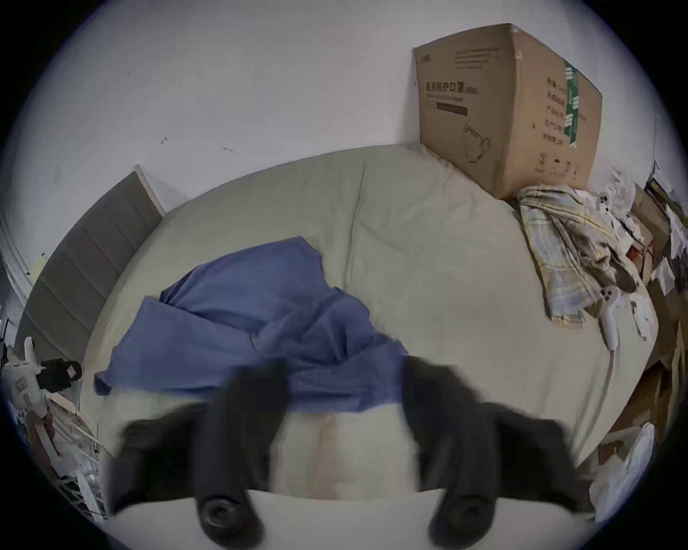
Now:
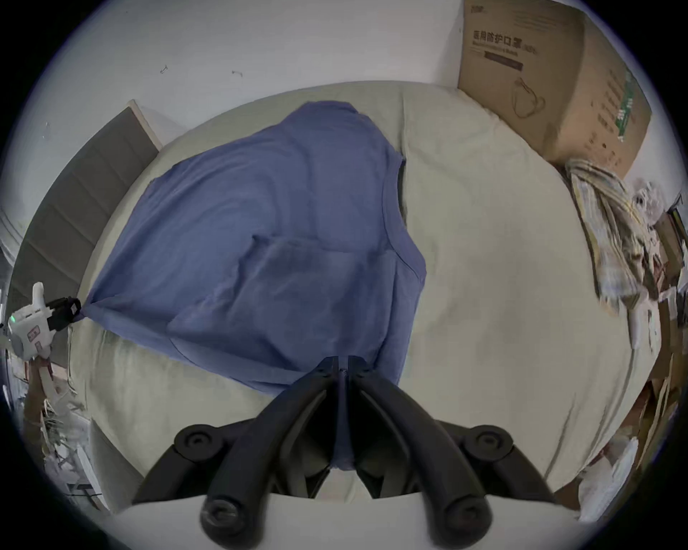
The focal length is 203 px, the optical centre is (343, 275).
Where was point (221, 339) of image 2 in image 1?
[224, 380]
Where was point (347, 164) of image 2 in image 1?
[308, 250]
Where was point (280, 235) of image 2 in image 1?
[261, 310]
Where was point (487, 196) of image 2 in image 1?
[422, 257]
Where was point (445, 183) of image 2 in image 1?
[385, 255]
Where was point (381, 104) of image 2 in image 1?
[345, 179]
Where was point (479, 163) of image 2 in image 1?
[421, 226]
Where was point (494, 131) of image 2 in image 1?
[444, 185]
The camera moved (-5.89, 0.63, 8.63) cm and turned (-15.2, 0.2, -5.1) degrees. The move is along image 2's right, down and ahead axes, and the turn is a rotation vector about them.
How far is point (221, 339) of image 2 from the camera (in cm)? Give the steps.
Same point in image 1: (224, 380)
Lens distortion: too large to triangulate
Depth by eye ≈ 15.0 cm
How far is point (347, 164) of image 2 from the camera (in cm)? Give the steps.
Same point in image 1: (308, 250)
Lens distortion: too large to triangulate
Depth by eye ≈ 24.2 cm
